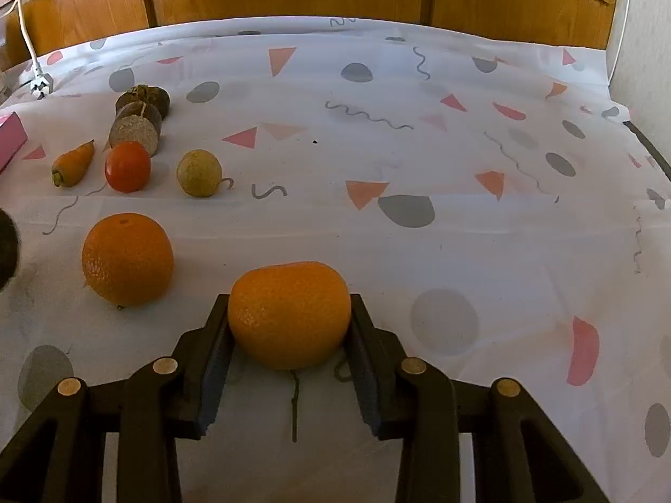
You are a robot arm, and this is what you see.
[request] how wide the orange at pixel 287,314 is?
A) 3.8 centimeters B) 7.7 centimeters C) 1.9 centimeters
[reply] A
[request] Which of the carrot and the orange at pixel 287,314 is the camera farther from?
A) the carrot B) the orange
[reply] A
